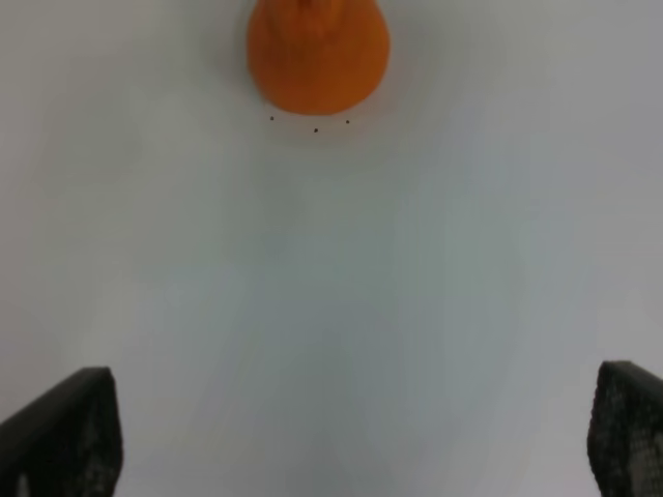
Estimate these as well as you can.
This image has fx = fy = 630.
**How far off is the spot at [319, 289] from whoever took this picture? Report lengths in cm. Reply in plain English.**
About 37 cm from the camera.

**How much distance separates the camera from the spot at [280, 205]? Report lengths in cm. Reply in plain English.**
Roughly 39 cm from the viewpoint.

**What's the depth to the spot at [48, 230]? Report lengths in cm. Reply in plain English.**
Roughly 39 cm.

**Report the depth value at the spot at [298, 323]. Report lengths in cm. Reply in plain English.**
About 37 cm from the camera.

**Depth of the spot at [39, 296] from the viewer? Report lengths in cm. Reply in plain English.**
37 cm from the camera.

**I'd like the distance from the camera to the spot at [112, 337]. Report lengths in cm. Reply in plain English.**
It's roughly 37 cm from the lens.

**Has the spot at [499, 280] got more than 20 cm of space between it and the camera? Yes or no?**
yes

